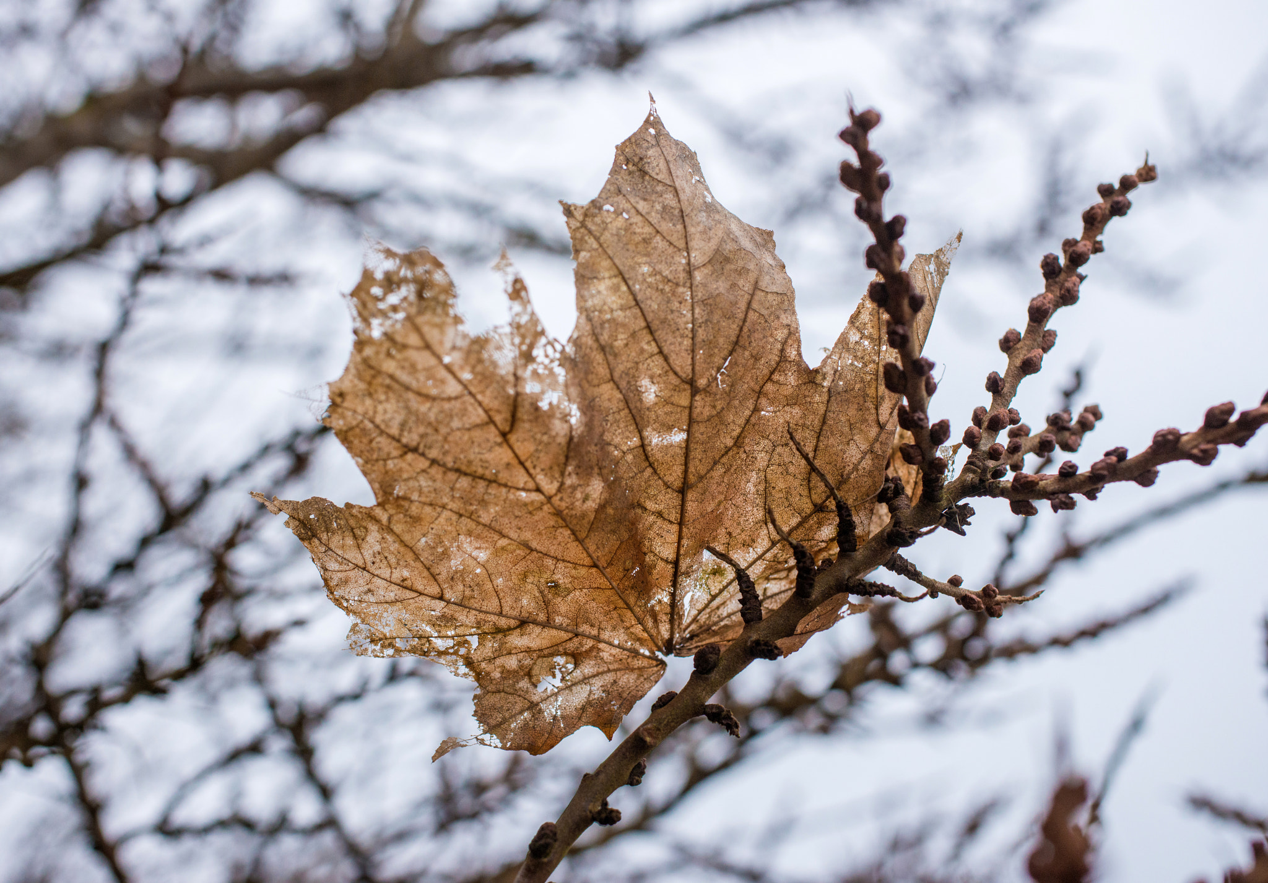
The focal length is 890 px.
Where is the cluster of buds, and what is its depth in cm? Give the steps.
Pixel: (894, 298)
Endpoints: (851, 108), (935, 475)
Size in the image = sqrt((935 - 851)^2 + (475 - 108)^2) = 376 px
Actual size: about 6.3 cm
Distance = focal length * actual size / size in the image = 890 * 6.3 / 376 = 14.9 cm
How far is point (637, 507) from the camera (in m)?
0.173
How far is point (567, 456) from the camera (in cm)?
16.3
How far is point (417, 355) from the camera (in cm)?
14.8
